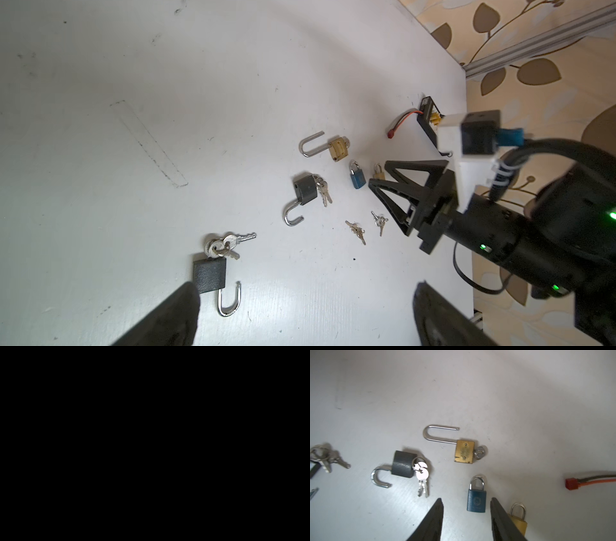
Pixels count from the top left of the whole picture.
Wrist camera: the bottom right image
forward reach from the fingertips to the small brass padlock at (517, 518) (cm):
2.0
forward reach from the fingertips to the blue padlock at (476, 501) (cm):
3.1
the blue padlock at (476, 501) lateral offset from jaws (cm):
1.4 to the right
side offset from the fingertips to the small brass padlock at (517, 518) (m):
0.067 to the right
